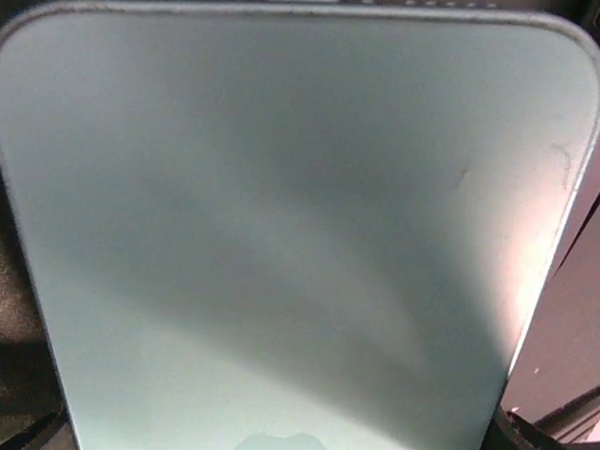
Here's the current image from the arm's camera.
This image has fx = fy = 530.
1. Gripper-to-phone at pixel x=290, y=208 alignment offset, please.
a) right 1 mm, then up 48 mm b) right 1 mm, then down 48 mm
a
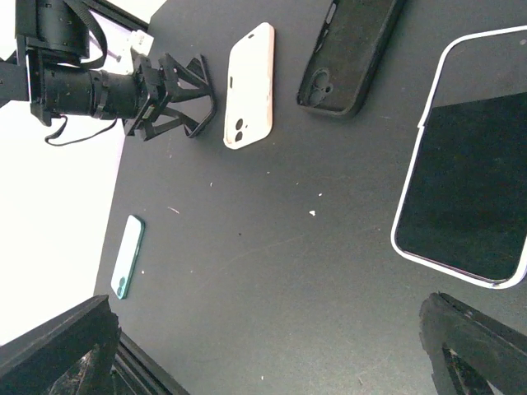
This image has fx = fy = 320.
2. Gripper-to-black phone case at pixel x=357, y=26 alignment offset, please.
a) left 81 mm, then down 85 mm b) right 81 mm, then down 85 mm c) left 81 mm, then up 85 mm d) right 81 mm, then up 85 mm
d
